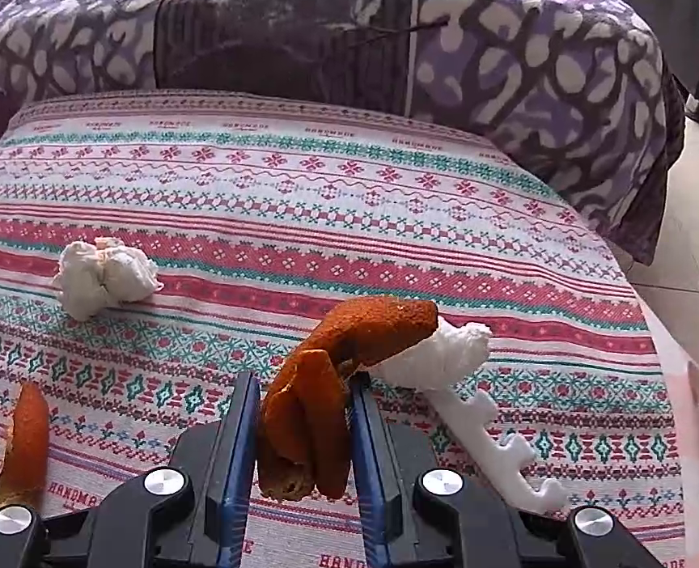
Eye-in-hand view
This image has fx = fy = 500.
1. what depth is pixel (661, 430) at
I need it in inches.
around 9.0 in
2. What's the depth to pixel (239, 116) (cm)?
around 40.4 cm
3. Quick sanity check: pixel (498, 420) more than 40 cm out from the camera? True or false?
false
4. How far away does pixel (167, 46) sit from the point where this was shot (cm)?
around 44.1 cm
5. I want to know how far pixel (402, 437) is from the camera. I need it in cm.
around 9.3 cm
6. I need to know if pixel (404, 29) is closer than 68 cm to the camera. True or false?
true
